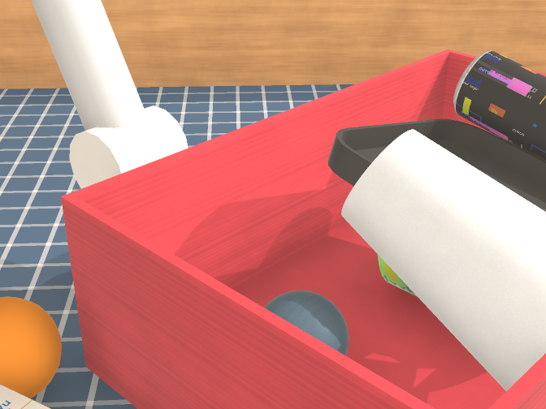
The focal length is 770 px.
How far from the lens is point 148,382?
1.407 ft

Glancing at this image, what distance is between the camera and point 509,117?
540 mm

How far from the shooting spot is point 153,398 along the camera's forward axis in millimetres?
430

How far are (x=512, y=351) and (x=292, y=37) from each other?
2.105 feet

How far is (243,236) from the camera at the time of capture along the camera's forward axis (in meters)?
0.541

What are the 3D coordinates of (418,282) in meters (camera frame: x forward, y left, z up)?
(0.347, -0.066, -0.035)

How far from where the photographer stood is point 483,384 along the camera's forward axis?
1.521ft

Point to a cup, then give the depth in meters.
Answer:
(478, 254), 0.326 meters

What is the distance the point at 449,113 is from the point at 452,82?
0.028 meters

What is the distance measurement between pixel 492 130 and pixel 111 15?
1.634 ft

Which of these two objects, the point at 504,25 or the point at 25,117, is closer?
the point at 25,117

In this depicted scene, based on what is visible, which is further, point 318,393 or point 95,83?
point 95,83

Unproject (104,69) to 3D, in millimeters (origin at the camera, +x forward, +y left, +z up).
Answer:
(484, 105, 84)

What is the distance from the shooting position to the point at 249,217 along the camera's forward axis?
0.539 m

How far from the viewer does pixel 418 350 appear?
491mm

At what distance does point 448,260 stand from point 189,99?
601 millimetres

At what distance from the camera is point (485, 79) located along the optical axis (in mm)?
548

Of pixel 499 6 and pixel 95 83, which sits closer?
pixel 95 83
